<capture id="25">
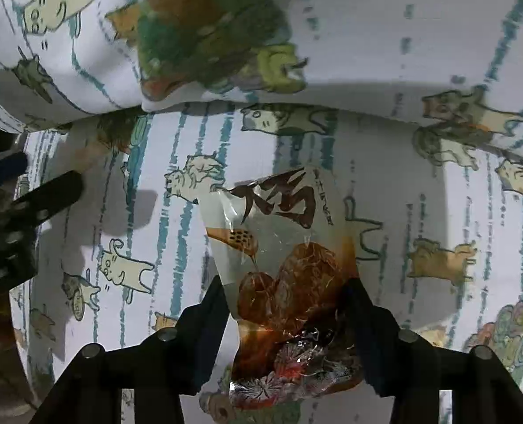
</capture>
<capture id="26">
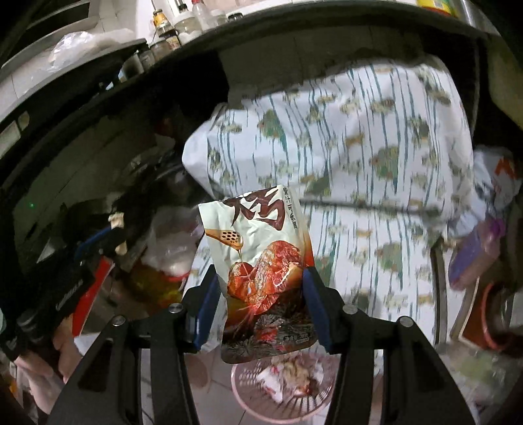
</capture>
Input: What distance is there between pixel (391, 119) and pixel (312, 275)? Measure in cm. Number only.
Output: 33.4
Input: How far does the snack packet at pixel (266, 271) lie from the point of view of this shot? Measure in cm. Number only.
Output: 10.8
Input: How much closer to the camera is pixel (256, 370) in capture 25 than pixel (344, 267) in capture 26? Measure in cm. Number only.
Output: 27.5
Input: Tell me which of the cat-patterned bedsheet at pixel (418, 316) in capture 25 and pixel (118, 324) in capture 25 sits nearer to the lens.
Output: cat-patterned bedsheet at pixel (418, 316) in capture 25
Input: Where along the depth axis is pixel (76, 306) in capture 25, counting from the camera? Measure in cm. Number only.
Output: 15.2
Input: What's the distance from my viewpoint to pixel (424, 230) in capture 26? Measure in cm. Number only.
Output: 35.6
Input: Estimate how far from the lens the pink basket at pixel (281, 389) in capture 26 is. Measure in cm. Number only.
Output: 36.8
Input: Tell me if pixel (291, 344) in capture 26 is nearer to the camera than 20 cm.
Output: yes
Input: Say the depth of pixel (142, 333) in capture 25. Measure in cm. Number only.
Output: 13.6
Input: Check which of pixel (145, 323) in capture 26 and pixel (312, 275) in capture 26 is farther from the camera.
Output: pixel (312, 275) in capture 26
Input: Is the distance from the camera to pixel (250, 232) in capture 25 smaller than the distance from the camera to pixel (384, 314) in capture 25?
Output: no
